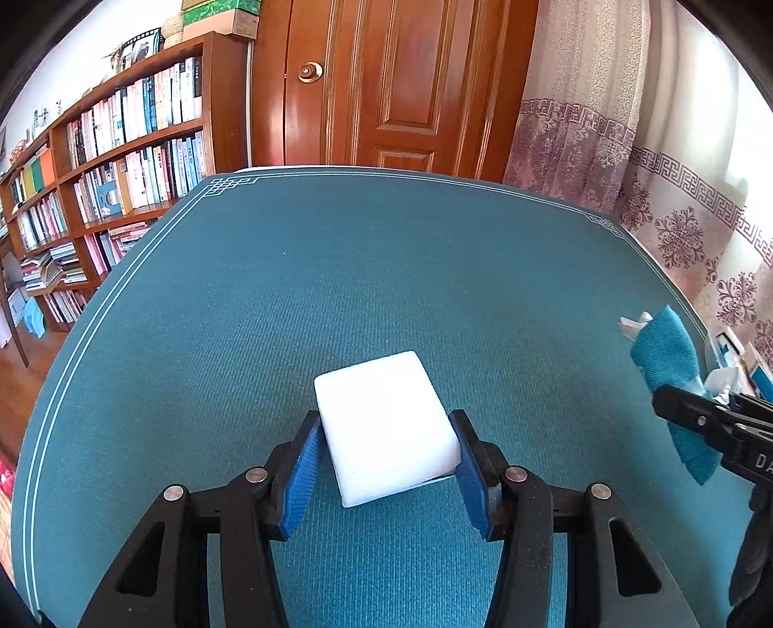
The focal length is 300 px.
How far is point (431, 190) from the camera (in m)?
0.364
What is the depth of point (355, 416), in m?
0.103
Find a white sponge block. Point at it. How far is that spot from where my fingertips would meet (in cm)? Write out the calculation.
Where the fingertips would meet: at (388, 417), depth ≈ 13.1 cm
White sponge block: at (390, 437), depth ≈ 9.8 cm
Ahead = object depth − fingertip depth = 9.8 − 13.1 = -3.3 cm
Right of the fingertips ≈ 0.1 cm
Down from the fingertips ≈ -0.1 cm
Straight-line distance = √(ahead² + right² + down²) = √((-3.3)² + 0.1² + (-0.1)²) = 3.3 cm
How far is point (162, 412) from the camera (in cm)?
13.1
